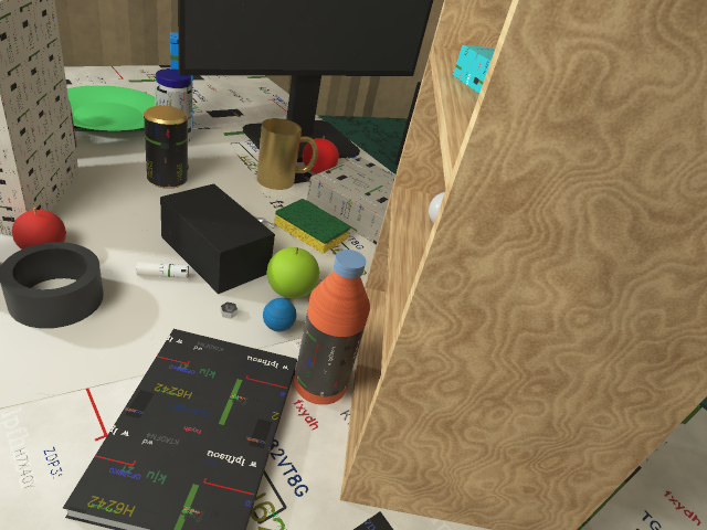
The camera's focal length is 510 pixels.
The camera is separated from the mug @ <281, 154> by 89 cm.
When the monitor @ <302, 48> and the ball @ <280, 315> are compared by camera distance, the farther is the monitor.
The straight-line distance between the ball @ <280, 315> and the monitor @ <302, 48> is 59 cm.
